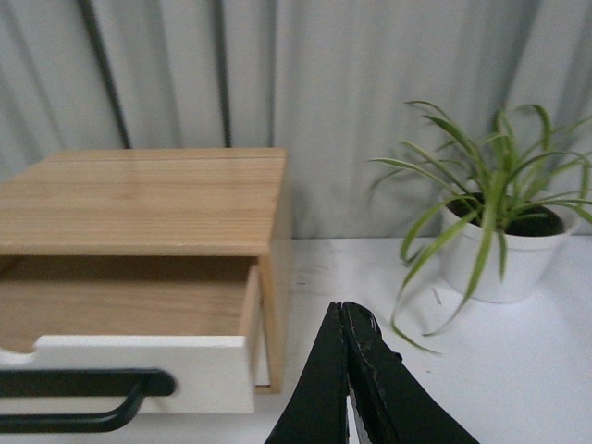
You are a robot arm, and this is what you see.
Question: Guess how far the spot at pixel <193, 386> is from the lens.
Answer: around 25.6 cm

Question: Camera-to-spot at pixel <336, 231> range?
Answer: around 68.7 cm

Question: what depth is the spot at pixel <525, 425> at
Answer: around 38.9 cm

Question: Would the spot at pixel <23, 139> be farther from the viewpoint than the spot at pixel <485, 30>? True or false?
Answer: true

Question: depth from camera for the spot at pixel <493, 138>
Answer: around 56.9 cm

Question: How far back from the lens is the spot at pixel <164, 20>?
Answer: around 47.0 cm

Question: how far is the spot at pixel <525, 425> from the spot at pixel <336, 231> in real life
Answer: around 39.8 cm

